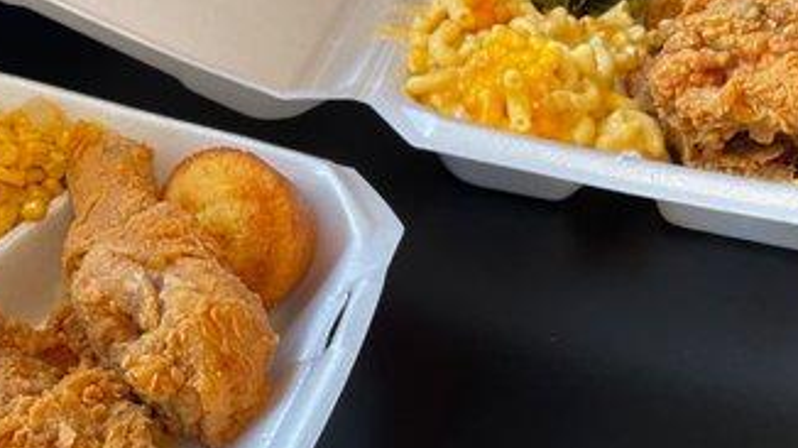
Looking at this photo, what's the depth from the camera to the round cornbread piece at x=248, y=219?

63.1 centimeters.

